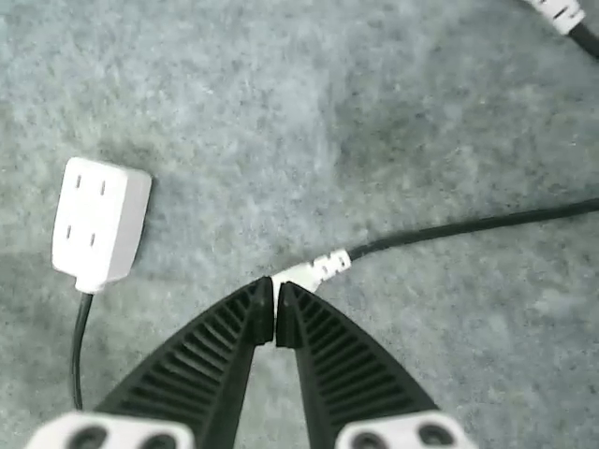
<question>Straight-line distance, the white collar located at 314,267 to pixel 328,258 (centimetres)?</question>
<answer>0.7 cm</answer>
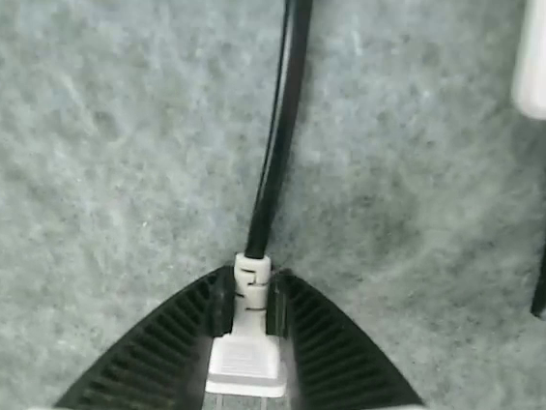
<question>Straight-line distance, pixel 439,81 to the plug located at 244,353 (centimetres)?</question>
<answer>8.5 cm</answer>
